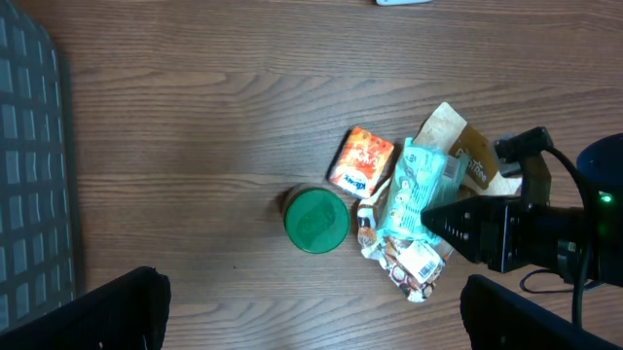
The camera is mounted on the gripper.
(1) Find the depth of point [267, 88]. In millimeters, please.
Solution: 388 millimeters
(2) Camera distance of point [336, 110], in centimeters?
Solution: 40.0 centimeters
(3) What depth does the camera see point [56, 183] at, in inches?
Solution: 12.1 inches
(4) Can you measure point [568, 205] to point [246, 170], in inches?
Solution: 17.9 inches
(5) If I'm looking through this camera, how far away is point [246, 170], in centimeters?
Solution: 39.0 centimeters
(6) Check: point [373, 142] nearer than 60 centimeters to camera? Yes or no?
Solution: yes
